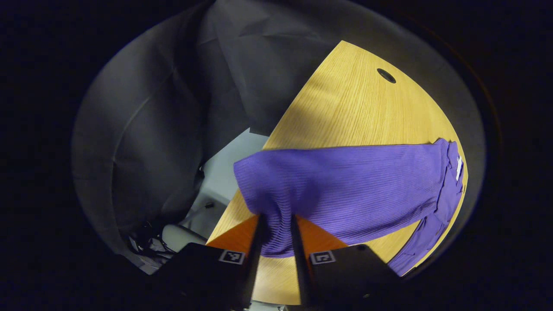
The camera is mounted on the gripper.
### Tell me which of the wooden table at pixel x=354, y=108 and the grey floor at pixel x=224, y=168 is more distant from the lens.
That would be the grey floor.

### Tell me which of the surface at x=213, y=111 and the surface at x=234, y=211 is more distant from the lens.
That would be the surface at x=213, y=111.

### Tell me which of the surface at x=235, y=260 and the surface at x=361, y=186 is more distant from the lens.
That would be the surface at x=361, y=186.

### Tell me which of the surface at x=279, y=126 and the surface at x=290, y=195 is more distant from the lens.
That would be the surface at x=279, y=126.

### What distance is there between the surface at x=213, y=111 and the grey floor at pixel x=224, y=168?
Approximately 56.6 cm.

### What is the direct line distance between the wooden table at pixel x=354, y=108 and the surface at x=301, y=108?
Estimated: 8.6 cm.

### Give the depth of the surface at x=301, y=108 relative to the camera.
I'd say 17.2 cm.

